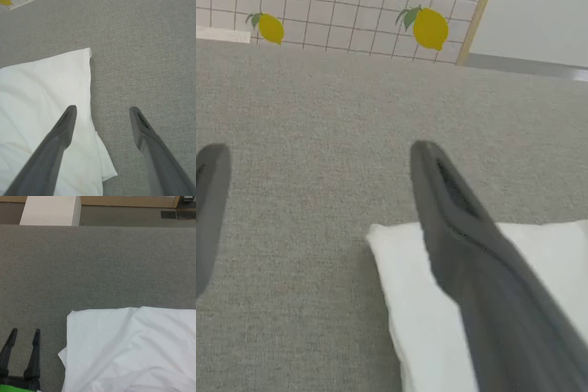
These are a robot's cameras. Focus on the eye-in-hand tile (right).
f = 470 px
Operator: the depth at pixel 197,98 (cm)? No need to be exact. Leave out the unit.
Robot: 33
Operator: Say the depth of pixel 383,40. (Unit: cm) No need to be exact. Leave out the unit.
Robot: 99
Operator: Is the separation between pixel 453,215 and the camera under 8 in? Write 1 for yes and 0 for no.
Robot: 1
